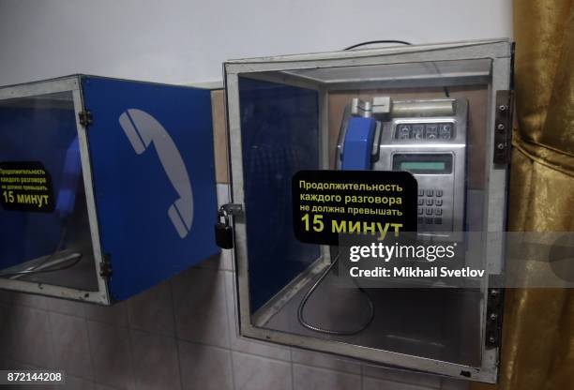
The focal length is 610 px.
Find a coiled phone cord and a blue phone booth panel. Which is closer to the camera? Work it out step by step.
Coiled phone cord: pixel (332, 330), depth ≈ 125.1 cm
Blue phone booth panel: pixel (150, 179), depth ≈ 140.8 cm
Compare the depths: 125.1 < 140.8
Answer: coiled phone cord
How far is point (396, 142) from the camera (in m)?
1.268
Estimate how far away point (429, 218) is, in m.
1.216
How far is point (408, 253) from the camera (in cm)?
122.8
